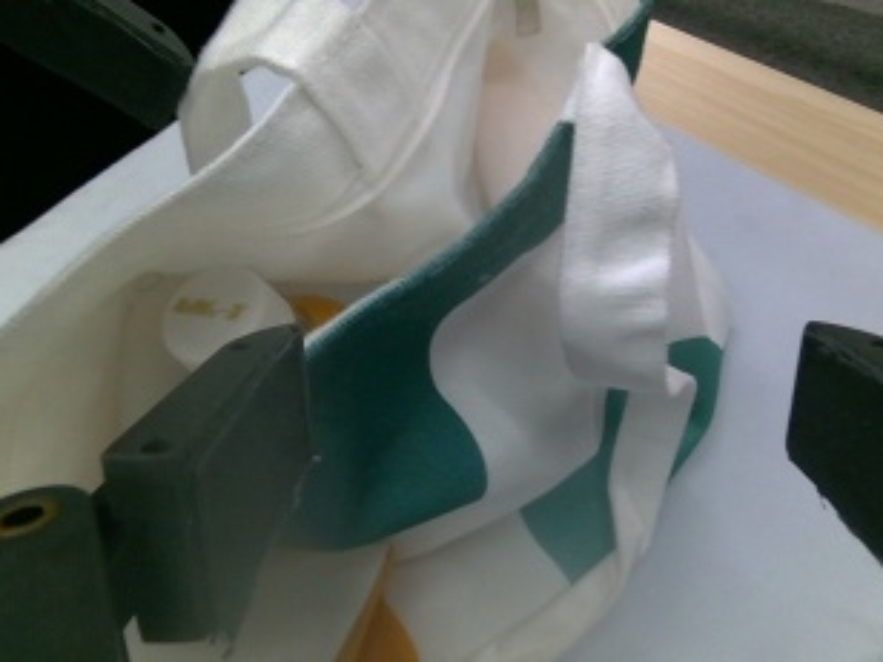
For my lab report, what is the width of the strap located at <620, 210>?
~23 mm

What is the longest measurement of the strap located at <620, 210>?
~69 mm

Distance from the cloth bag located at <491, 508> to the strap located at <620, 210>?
~125 mm

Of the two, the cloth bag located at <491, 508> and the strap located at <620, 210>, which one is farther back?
the cloth bag

